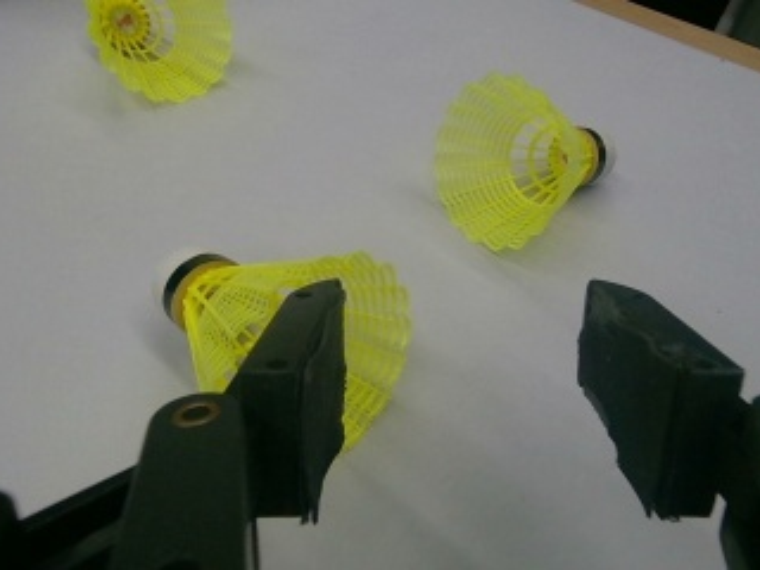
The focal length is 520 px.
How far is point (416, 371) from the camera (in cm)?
17.1
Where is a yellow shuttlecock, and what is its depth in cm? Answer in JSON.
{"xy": [516, 157], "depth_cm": 23.0}
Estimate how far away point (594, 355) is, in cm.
9.4
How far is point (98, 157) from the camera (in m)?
0.224
